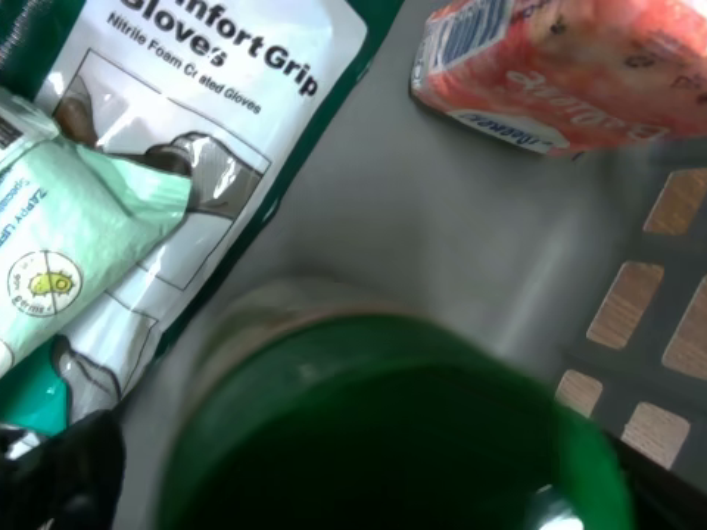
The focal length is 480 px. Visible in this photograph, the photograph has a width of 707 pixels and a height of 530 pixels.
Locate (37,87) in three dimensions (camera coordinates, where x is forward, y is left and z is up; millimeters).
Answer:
(106, 73, 41)

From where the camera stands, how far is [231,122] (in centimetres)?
11.6

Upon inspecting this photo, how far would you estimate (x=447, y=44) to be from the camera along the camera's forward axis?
119 mm

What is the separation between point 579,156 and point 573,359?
0.06 m

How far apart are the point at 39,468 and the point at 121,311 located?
0.128 feet

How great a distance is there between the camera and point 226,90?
4.55 inches

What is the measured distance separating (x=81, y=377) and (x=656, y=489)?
11.2 centimetres

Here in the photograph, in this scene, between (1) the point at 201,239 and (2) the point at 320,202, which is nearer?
(1) the point at 201,239

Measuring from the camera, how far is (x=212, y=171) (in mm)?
113

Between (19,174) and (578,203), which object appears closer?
(19,174)

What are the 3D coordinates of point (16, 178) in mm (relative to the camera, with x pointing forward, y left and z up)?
(86, 63, 16)

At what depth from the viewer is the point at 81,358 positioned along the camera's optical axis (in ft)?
0.35

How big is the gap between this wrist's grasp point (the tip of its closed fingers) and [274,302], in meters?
0.04

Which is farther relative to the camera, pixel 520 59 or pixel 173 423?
pixel 173 423

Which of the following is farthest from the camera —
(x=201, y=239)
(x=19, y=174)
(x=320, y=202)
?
(x=320, y=202)

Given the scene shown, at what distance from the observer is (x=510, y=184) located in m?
0.15

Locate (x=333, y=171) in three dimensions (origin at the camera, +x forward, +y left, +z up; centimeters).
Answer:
(13.6, 0.6, 2.7)

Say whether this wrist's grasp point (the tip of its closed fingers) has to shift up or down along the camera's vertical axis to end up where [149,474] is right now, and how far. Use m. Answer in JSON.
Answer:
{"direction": "down", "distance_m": 0.024}

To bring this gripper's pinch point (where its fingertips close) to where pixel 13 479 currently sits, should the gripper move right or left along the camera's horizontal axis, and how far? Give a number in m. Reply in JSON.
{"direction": "left", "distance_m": 0.047}

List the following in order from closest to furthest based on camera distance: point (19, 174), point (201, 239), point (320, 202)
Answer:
point (19, 174)
point (201, 239)
point (320, 202)

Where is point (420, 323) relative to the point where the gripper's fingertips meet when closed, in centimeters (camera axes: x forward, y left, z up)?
(4.1, -2.3, 1.7)

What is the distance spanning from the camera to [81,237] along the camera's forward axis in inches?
3.64

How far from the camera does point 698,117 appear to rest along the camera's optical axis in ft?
0.31

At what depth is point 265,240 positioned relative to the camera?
0.13 metres

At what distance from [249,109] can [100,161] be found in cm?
3.7

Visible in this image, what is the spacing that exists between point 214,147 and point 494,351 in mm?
102

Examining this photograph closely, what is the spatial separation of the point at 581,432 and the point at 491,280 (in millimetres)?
65
